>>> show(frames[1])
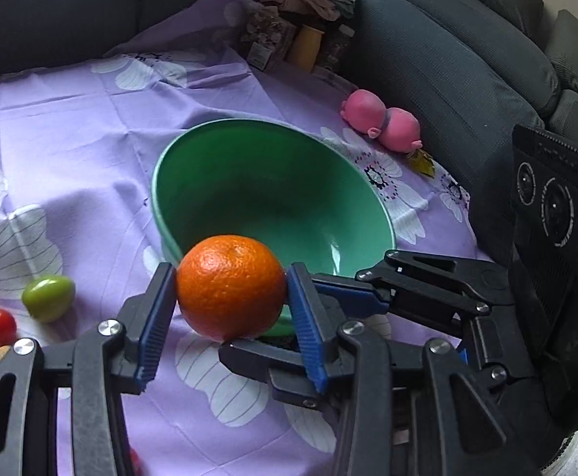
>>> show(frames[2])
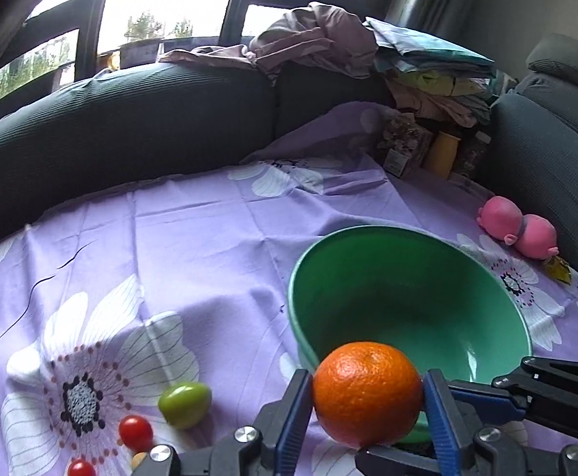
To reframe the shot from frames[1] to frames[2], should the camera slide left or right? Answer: left
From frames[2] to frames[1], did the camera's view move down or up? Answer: down
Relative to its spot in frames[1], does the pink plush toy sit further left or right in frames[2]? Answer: right
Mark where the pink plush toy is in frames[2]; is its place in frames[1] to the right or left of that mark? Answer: left
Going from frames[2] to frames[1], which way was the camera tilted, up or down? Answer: down
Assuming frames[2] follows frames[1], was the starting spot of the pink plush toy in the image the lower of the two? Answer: no
